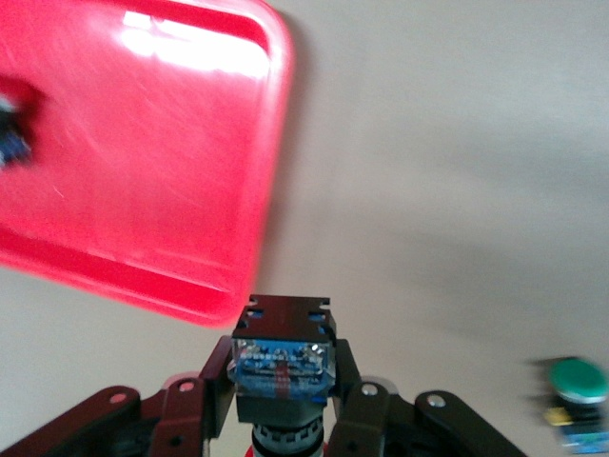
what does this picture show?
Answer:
a black robot gripper holds a small black and blue part over a pale grey surface, next to a bright pinkish-red tray.
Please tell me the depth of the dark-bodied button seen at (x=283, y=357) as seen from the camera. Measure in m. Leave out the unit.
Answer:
0.123
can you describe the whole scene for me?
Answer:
a wrist camera looks down on a plain, pale grey surface with a shiny pinkish-red tray at the upper left and a small dark and blue item partly visible inside it. at the bottom, a black gripper has a black part with a clear and blue section between its fingers. off to the lower right there's another small part with a round green top.
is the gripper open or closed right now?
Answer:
it's closed around a small part.
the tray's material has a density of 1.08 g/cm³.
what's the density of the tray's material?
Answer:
it's 1.08 g/cm³.
